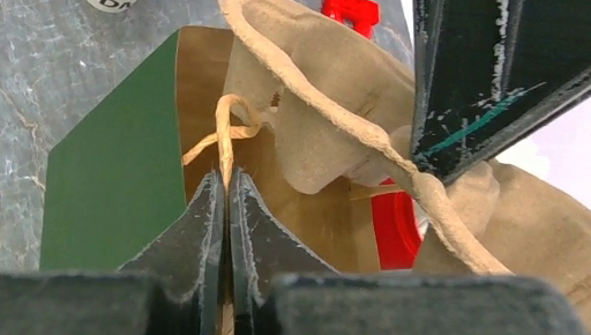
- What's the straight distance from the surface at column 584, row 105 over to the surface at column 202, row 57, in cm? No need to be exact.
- 60 cm
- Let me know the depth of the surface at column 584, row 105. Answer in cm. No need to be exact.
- 68 cm
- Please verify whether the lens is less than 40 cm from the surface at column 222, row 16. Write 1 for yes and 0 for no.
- 0
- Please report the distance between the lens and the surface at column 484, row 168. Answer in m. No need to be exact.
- 0.18 m
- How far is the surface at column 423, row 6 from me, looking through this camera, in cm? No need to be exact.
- 15 cm
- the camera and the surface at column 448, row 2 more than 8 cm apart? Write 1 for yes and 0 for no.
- 1
